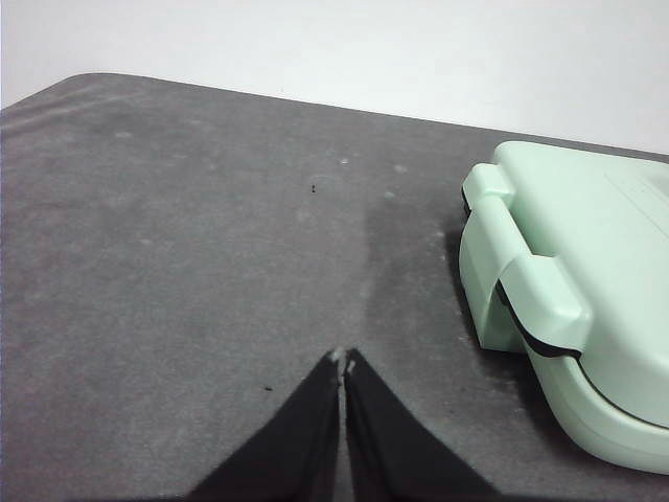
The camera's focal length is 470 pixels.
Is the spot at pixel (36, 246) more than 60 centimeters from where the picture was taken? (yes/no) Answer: no
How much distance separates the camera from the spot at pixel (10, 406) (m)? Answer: The spot at pixel (10, 406) sits about 0.23 meters away.
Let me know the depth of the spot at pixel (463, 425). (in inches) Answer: It's about 10 inches away.
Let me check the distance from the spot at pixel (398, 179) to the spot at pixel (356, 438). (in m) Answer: Straight line: 0.43 meters.
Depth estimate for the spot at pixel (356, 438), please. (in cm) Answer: I'd estimate 10 centimeters.
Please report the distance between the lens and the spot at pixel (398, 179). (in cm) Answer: Approximately 51 centimeters.
